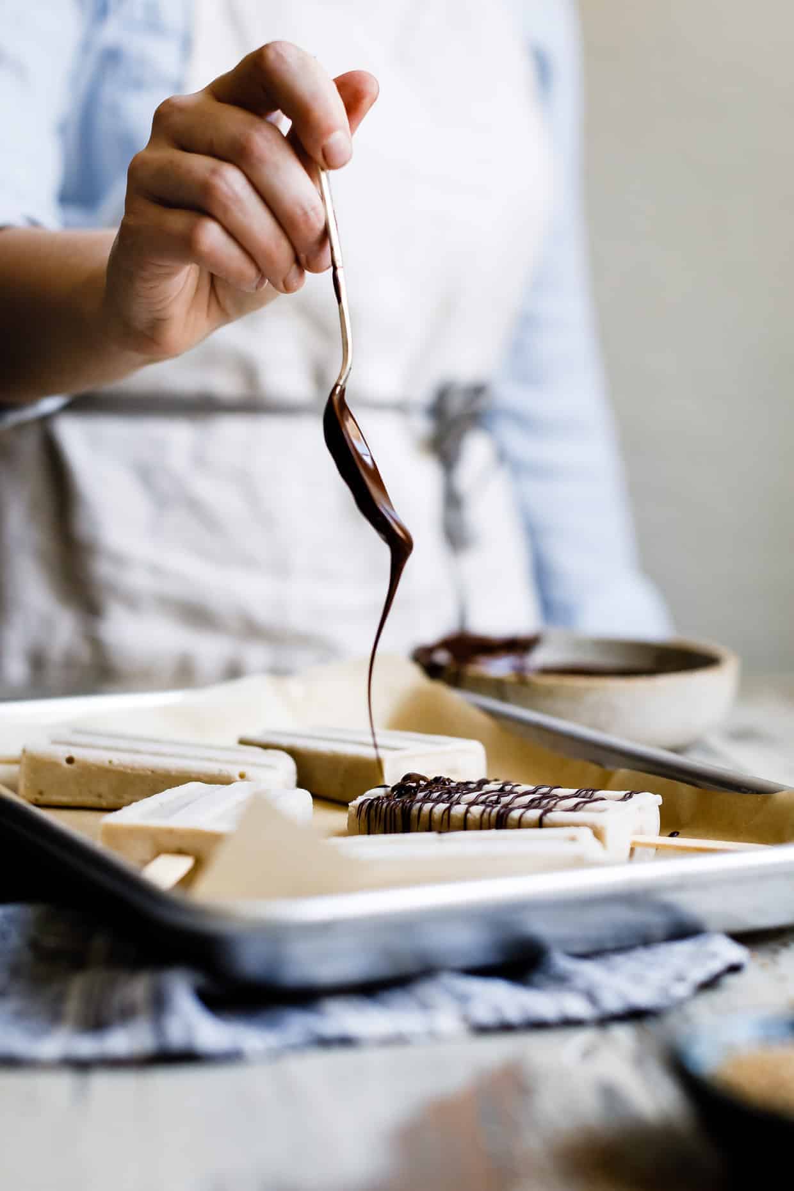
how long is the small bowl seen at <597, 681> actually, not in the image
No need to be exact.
144 mm
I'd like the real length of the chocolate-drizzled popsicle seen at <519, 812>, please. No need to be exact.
137 mm
